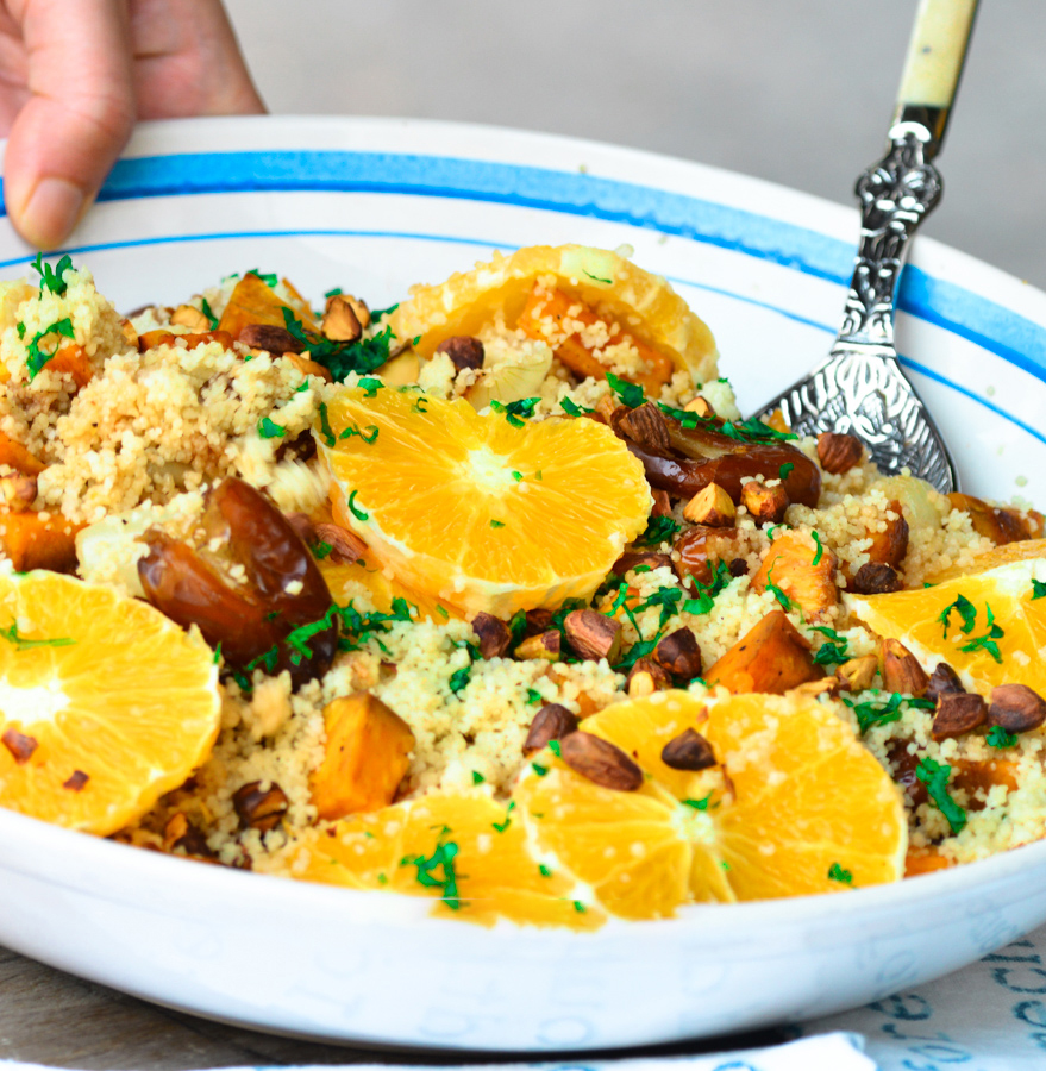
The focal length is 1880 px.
Question: For this image, determine the depth of the orange slice at (718, 816). Roughly is fine.
Answer: 0.33 m

Question: How far away from the viewer does the point at (669, 605) sit? Roughly is fine.
Answer: 0.39 m

Question: What's the camera depth reading for the whole almond at (600, 762)? Roughly is fine.
Answer: 0.33 m

Question: distance from camera to the point at (753, 486)? Roughly is fine.
Answer: 0.42 m

Question: At what distance from the camera does the point at (926, 62) appear? Roughly is fine.
Answer: 0.50 m

